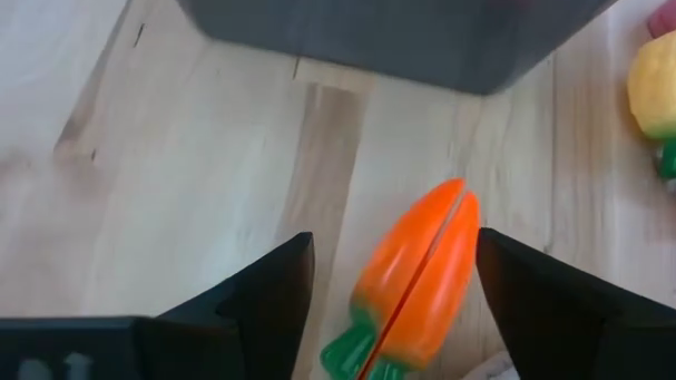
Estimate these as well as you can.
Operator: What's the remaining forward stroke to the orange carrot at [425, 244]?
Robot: 2.0cm more.
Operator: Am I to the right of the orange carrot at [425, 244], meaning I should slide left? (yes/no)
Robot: No.
